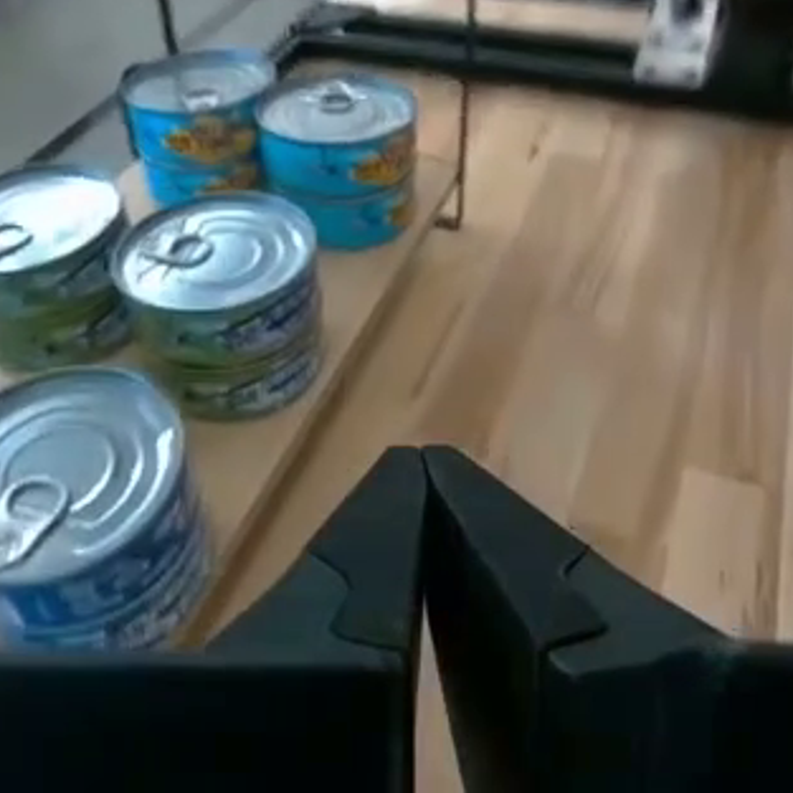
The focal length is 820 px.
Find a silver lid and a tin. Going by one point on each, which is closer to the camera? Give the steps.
Silver lid: at (221, 249), depth ≈ 34.8 cm
Tin: at (333, 120), depth ≈ 42.0 cm
Compare the depths: 34.8 < 42.0
Answer: silver lid
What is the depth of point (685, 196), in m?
0.541
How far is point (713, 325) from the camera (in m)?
0.450
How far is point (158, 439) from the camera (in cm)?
27.3
